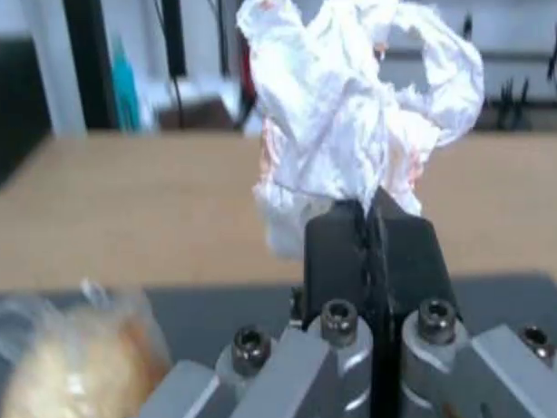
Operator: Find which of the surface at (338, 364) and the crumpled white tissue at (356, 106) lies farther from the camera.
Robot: the crumpled white tissue at (356, 106)
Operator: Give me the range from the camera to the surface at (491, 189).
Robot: 47.4 centimetres
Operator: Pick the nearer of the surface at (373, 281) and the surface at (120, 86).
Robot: the surface at (373, 281)
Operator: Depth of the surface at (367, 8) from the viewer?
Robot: 14.9 centimetres
